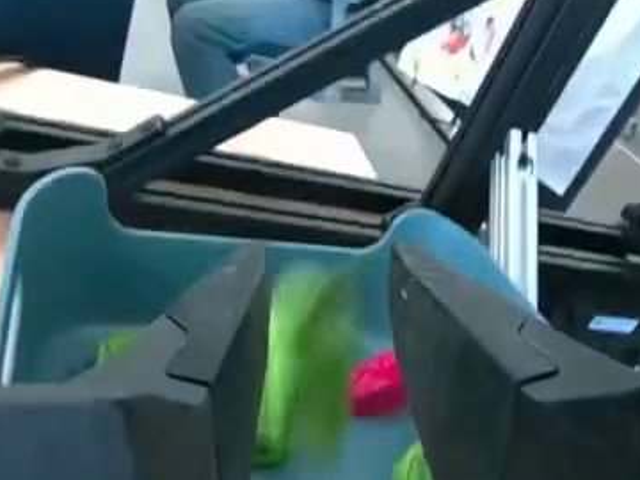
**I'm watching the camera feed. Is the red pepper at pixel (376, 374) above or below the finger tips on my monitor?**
Below.

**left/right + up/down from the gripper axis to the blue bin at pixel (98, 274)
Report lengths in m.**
0.089 m to the left and 0.069 m down.

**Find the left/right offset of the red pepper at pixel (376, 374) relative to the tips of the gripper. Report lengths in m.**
0.032 m to the right.

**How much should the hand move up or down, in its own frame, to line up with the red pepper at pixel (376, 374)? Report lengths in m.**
0.123 m down.

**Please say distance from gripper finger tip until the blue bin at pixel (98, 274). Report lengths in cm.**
About 16.3 cm.

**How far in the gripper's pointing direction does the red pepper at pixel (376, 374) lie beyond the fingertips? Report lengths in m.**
About 0.121 m.

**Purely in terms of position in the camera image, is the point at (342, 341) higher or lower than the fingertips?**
Lower.

